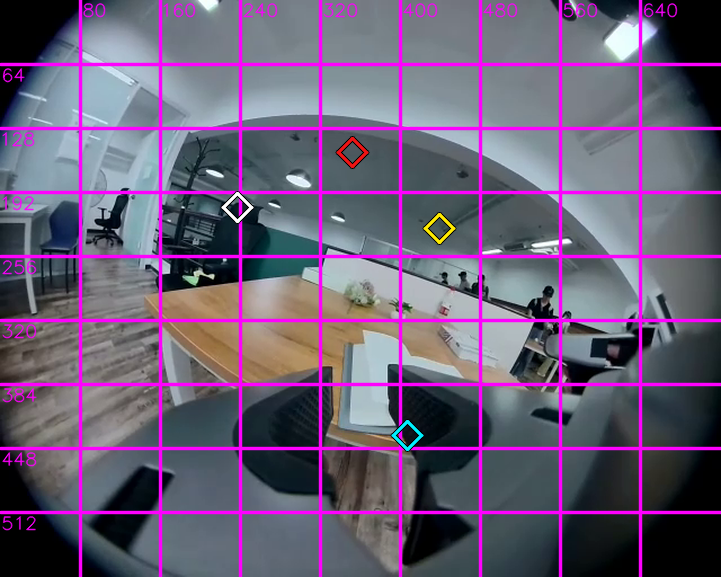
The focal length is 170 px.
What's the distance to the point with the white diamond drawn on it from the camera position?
Approximately 3.9 feet.

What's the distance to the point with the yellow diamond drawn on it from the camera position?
Approximately 16.0 feet.

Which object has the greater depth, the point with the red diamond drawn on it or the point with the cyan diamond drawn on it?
Probably the point with the red diamond drawn on it.

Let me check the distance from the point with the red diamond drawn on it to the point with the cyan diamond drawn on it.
Around 13.8 feet.

